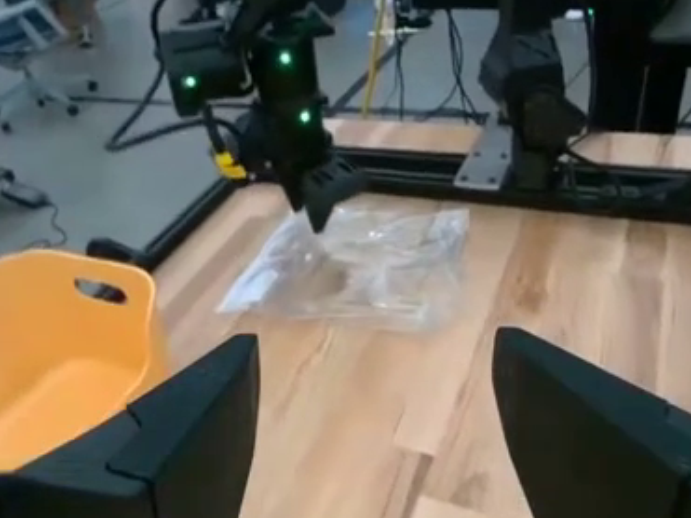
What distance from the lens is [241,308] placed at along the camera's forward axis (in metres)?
0.584

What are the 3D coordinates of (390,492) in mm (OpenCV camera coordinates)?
(30, 158, 409)

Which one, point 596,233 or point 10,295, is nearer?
point 10,295

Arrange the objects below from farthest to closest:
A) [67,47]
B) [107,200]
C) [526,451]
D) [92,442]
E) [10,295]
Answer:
[67,47], [107,200], [10,295], [526,451], [92,442]

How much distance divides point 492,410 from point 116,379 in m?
0.319

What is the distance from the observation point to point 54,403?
0.512m

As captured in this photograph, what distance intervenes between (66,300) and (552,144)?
0.477 metres

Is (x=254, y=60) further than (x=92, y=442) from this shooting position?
Yes

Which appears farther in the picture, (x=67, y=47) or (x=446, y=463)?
(x=67, y=47)

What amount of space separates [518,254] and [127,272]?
0.360 metres

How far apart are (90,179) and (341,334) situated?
262.2cm

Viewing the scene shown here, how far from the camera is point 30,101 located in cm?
376.4

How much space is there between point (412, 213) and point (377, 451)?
30.7cm

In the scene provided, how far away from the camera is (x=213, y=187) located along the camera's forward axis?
29.70 inches

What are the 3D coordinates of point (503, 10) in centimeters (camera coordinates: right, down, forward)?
(14.5, -22.8, 55.6)

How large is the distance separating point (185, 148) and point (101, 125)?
28.83 inches

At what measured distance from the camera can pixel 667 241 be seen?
57.4 centimetres

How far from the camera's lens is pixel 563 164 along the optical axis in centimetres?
65.3

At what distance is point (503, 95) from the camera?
1.882 ft

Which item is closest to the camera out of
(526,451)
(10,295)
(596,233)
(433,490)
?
(526,451)

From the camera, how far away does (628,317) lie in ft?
1.654

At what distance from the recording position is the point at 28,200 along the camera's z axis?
2.708 metres

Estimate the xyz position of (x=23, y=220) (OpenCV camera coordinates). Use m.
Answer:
(-1.421, -0.168, 2.599)
